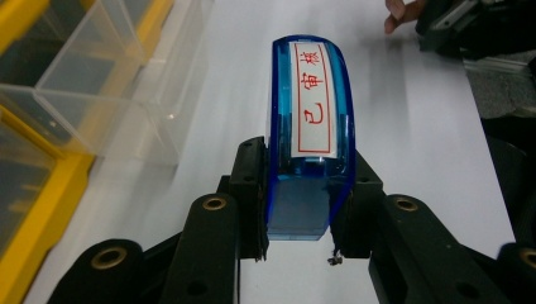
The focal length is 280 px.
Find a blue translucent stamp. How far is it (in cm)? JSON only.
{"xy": [311, 142], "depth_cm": 6.8}
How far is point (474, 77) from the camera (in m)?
1.25
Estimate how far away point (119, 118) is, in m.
0.16
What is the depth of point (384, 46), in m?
0.33
